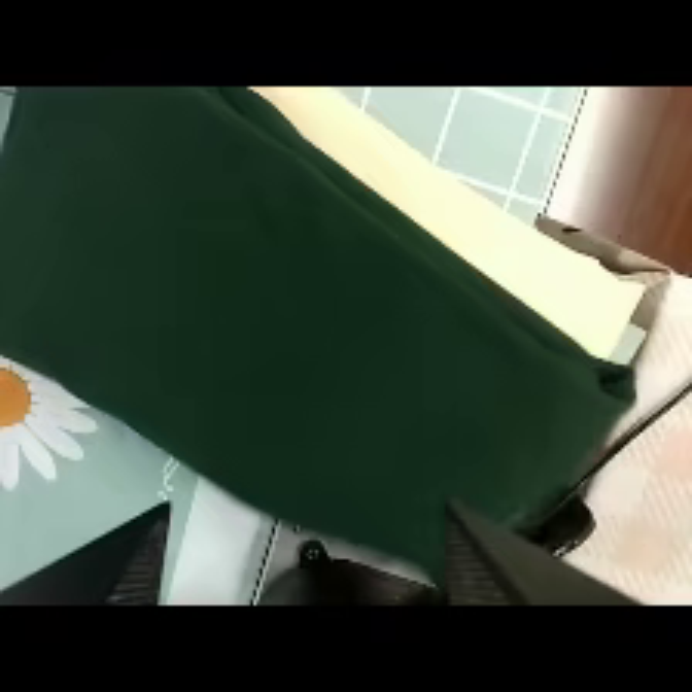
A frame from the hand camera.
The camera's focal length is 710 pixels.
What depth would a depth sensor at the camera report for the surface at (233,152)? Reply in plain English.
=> About 41.7 cm.
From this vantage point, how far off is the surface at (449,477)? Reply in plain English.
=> 45.4 cm.
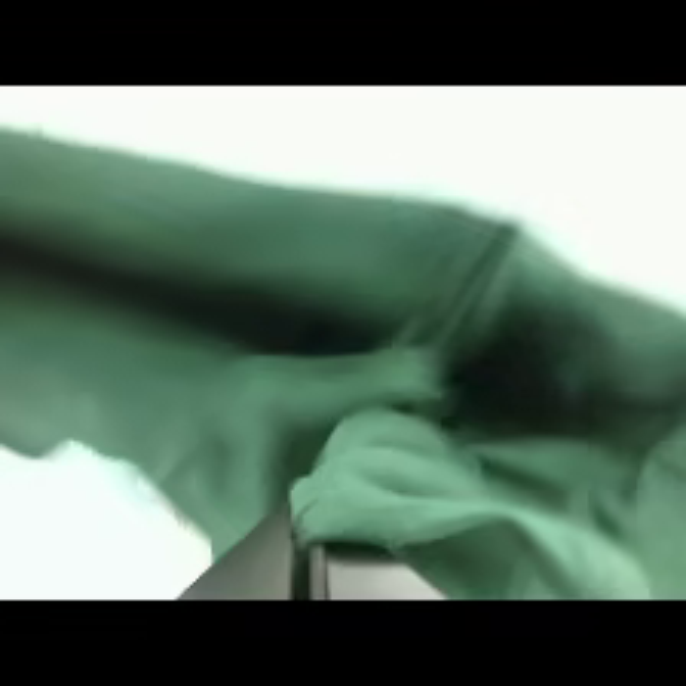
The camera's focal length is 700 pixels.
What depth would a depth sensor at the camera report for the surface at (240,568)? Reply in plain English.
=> About 14.4 cm.
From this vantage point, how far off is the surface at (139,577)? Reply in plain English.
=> 58.2 cm.
